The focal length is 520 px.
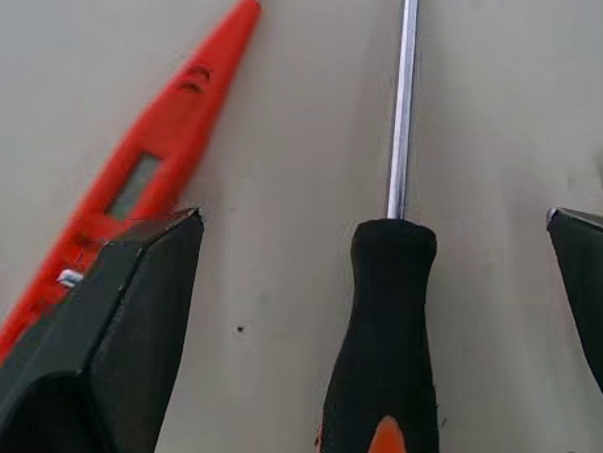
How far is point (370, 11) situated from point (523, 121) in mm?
53

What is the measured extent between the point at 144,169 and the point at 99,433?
0.259 feet

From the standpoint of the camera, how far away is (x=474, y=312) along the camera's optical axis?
0.120m

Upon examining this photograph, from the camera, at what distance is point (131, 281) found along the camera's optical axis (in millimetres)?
70

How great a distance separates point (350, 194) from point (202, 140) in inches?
1.61

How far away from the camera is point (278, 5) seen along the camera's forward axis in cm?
15.1

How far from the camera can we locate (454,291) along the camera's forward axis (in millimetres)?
122

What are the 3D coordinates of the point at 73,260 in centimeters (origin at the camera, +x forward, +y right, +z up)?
(12.4, -5.3, -0.8)

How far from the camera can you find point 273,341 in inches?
4.87

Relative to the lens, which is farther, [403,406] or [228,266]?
[228,266]

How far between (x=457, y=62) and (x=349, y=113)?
3.3 cm

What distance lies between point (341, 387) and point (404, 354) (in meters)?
0.014

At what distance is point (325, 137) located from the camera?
0.450ft

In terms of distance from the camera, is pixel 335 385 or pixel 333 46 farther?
pixel 333 46

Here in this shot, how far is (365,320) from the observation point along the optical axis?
107 mm

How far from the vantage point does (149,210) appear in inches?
4.94

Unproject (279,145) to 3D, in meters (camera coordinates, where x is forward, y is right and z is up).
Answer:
(0.138, -0.006, 0.021)

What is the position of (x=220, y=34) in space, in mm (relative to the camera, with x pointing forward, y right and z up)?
(141, -22, 52)

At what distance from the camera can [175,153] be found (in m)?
0.130

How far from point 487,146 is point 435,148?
14mm
